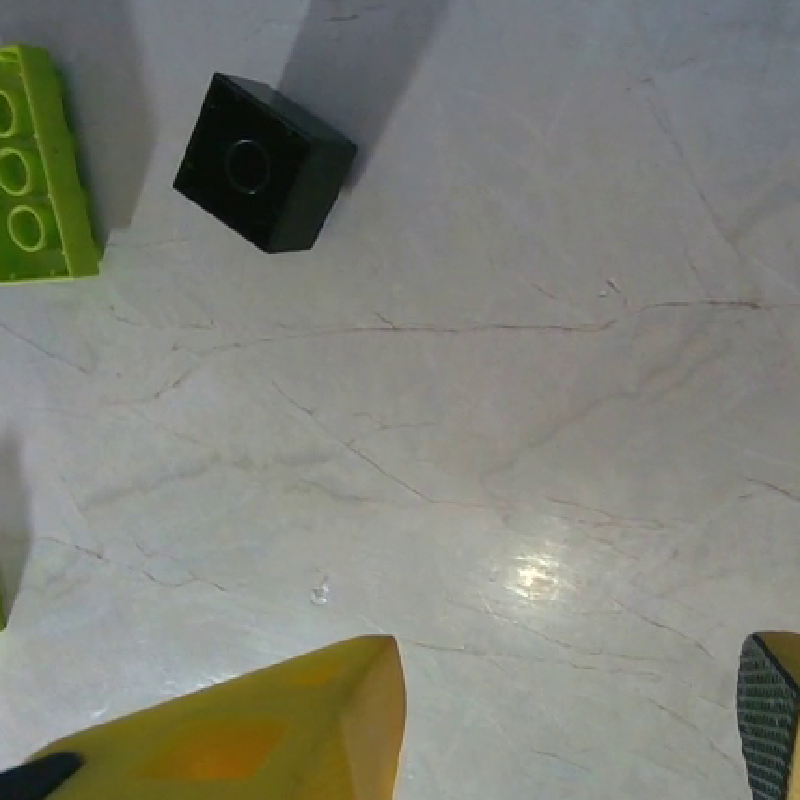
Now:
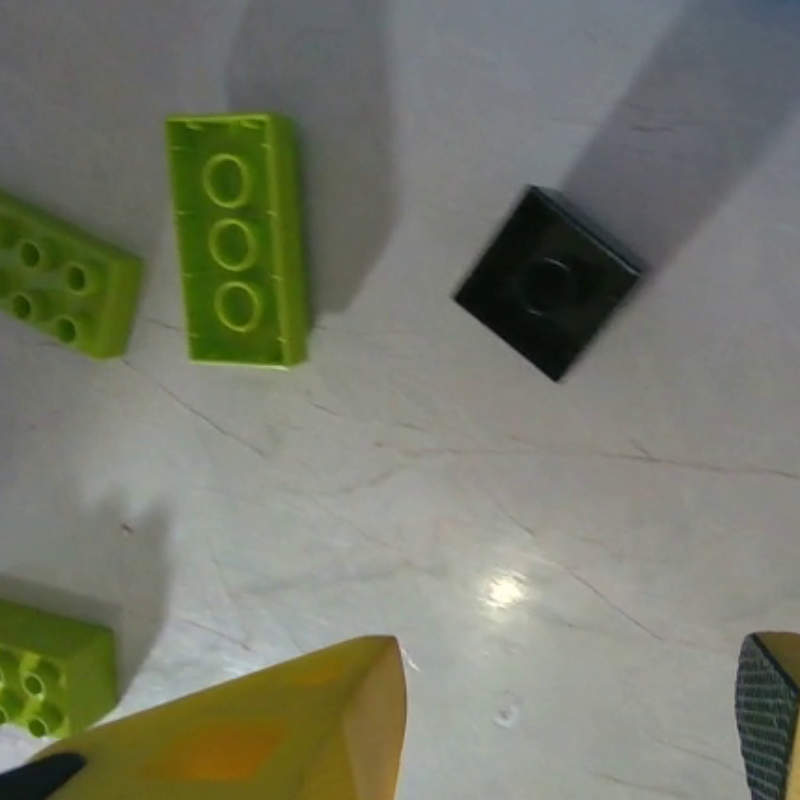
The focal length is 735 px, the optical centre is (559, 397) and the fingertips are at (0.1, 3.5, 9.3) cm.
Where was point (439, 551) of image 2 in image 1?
[239, 441]
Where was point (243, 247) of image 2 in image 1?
[23, 173]
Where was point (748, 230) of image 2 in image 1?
[438, 100]
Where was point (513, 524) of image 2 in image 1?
[295, 408]
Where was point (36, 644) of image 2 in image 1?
out of view
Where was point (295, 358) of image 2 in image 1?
[80, 270]
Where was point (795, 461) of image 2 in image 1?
[514, 314]
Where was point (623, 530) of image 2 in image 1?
[384, 400]
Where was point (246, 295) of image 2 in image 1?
[32, 217]
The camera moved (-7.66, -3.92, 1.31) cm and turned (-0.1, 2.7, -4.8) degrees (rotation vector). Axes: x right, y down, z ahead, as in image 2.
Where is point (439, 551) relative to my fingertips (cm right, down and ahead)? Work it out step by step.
In image 1: (239, 441)
Lens distortion: small
With the camera's turn undone = (239, 441) rotated by (0.1, -2.7, 4.8) degrees = (194, 412)
Parallax in x = 194 − 439 = -245 px
Pixels from centre = 194 − 559 = -365 px
Depth = (focal length × move right − pixels from centre × move ahead) ÷ parallax = (735 × (-7.66) − (-365) × 1.31) ÷ (-245) = (-5630.1 − (-478.15)) ÷ (-245) = -5151.95 ÷ (-245) = 21.0 cm
Right of the camera = (x − centre x) × depth ÷ focal length = (439 − 559) × 21.0 ÷ 735 = -3.4 cm
Down from the camera = (y − centre y) × depth ÷ focal length = (551 − 397) × 21.0 ÷ 735 = 4.4 cm
From the fingertips = (right, down, depth) − fingertips = (-3.4, 4.4, 21.0) − (0.1, 3.5, 9.3) = (-3.5, 0.9, 11.7) cm
If I closed now, would that point be between the fingertips? no
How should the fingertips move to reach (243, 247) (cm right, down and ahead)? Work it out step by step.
In image 1: (23, 173)
Lens distortion: small
With the camera's turn undone = (23, 173) rotated by (0.1, -2.7, 4.8) degrees = (-10, 116)
Parallax in x = -10 − 243 = -253 px
Pixels from centre = -10 − 559 = -569 px
Depth = (focal length × move right − pixels from centre × move ahead) ÷ parallax = (735 × (-7.66) − (-569) × 1.31) ÷ (-253) = (-5630.1 − (-745.39)) ÷ (-253) = -4884.71 ÷ (-253) = 19.3 cm
Right of the camera = (x − centre x) × depth ÷ focal length = (243 − 559) × 19.3 ÷ 735 = -8.3 cm
Down from the camera = (y − centre y) × depth ÷ focal length = (247 − 397) × 19.3 ÷ 735 = -3.9 cm
From the fingertips = (right, down, depth) − fingertips = (-8.3, -3.9, 19.3) − (0.1, 3.5, 9.3) = (-8.4, -7.4, 10.0) cm
If I closed now, would that point be between the fingertips? no
